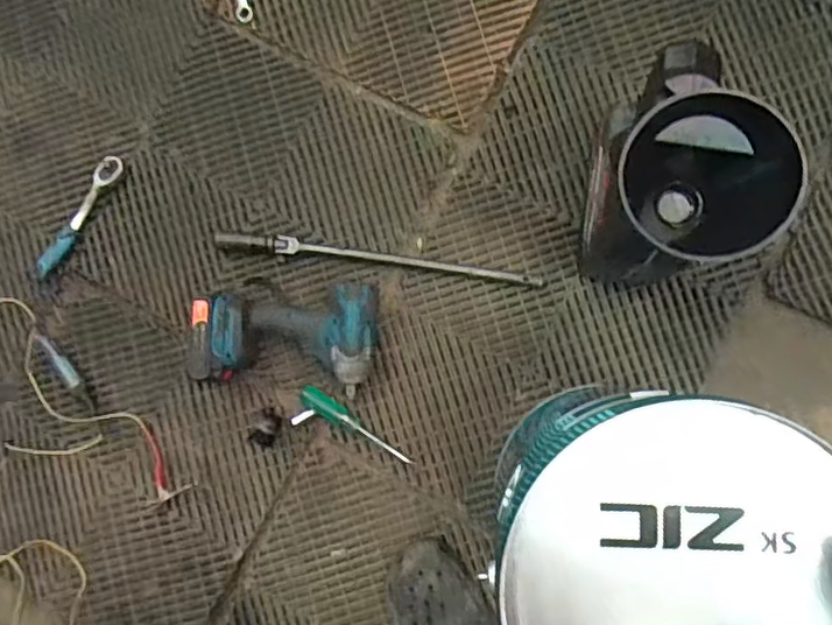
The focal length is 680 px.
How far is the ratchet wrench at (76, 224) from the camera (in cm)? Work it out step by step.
Opposite edges: (119, 156), (38, 278)
Actual span parallel to the image plane ≈ 20.2 cm
Span in pixels = sqrt((119 - 38)^2 + (278 - 156)^2) = 146 px
Distance = focal length * actual span / span in pixels = 680 * 20.2 / 146 = 94.1 cm
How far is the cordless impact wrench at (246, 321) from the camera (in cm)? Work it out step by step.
Opposite edges: (190, 325), (377, 343)
Actual span parallel to the image plane ≈ 24.4 cm
Span in pixels = sqrt((377 - 190)^2 + (343 - 325)^2) = 188 px
Distance = focal length * actual span / span in pixels = 680 * 24.4 / 188 = 88.3 cm
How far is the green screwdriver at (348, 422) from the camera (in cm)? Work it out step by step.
Opposite edges: (290, 421), (413, 462)
Actual span parallel to the image plane ≈ 17.2 cm
Span in pixels = sqrt((413 - 290)^2 + (462 - 421)^2) = 130 px
Distance = focal length * actual span / span in pixels = 680 * 17.2 / 130 = 90.0 cm
